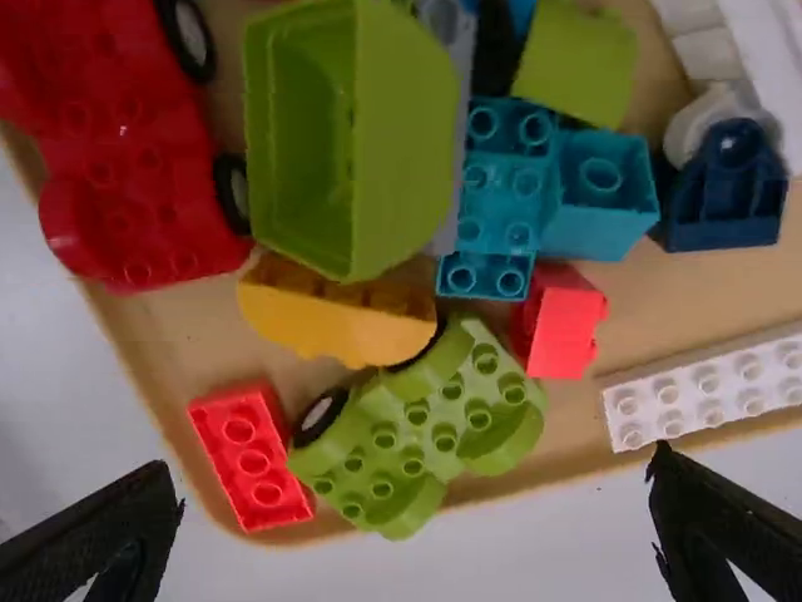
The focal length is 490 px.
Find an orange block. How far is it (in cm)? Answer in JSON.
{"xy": [332, 321], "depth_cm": 15.9}
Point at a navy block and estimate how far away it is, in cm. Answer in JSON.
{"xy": [727, 190], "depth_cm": 14.2}
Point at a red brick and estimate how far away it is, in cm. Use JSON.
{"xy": [251, 457], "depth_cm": 20.3}
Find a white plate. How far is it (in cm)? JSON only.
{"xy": [707, 383], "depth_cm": 19.5}
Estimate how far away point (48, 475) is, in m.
0.22
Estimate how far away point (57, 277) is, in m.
0.19
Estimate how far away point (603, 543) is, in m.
0.24
